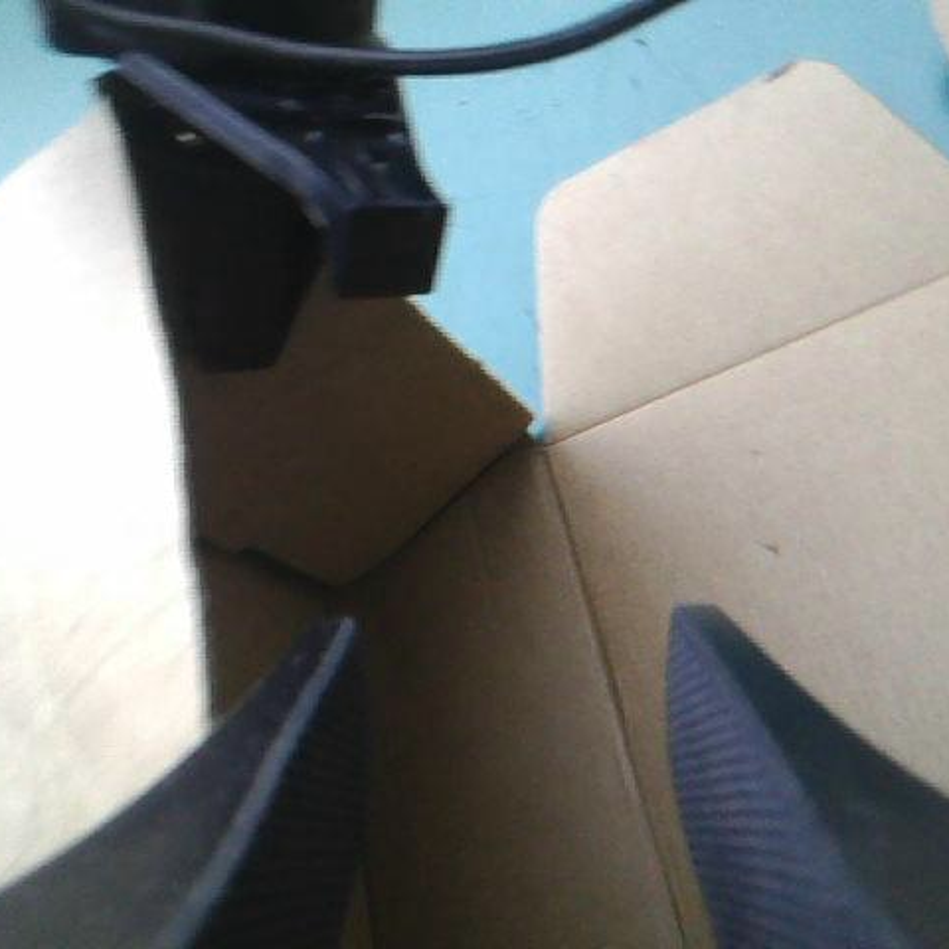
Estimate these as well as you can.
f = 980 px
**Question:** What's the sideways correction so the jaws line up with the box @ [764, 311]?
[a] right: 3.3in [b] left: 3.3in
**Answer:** [a] right: 3.3in

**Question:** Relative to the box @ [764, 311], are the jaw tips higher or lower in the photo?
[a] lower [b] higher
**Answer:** [a] lower

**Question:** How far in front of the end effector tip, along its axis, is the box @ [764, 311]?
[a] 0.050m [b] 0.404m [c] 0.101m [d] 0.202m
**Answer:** [d] 0.202m

